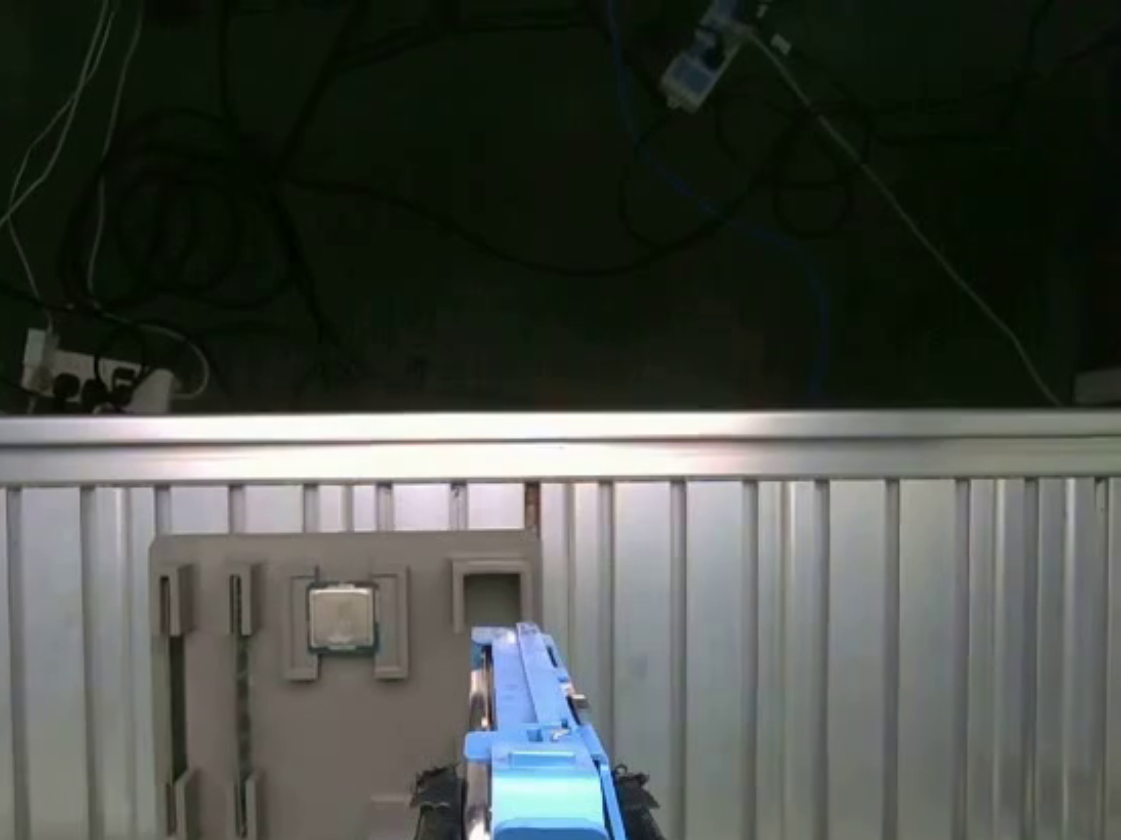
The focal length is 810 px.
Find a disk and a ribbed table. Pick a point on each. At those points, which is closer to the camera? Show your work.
Disk: at (529, 705), depth ≈ 16.4 cm
Ribbed table: at (839, 677), depth ≈ 44.5 cm
Compare the depths: 16.4 < 44.5
Closer: disk
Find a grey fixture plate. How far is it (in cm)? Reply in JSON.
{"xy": [326, 757], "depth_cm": 42.8}
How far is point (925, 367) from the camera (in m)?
1.29
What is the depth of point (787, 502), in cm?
44.3
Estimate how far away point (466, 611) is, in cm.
42.5
